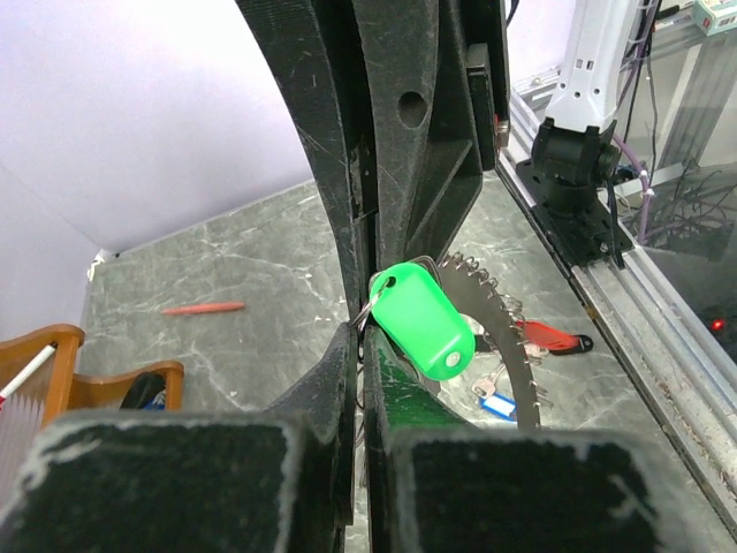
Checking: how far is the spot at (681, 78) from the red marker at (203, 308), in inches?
38.5
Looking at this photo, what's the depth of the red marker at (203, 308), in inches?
26.9
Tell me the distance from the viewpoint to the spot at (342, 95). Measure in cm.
12.9
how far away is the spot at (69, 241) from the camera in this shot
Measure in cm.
78.0
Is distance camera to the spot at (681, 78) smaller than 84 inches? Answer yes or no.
yes
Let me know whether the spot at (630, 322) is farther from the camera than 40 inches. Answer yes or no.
no
